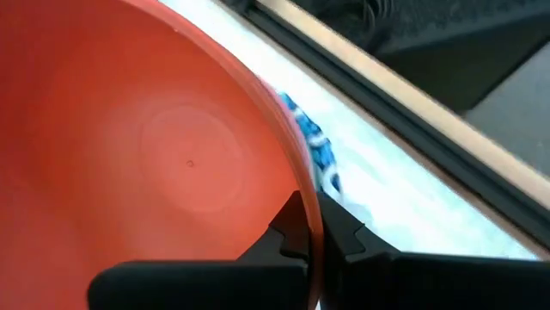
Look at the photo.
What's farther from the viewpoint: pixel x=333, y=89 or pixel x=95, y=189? Pixel x=333, y=89 is more distant.
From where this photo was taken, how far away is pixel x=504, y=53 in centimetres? The depth is 62.4 cm.
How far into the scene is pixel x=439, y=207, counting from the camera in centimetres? Maybe 23.3 cm.
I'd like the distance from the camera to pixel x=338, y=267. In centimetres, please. I'd say 6.3 cm.
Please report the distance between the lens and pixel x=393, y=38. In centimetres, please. Maybe 57.3 cm.
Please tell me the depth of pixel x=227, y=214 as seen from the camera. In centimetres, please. Approximately 13.4 cm.
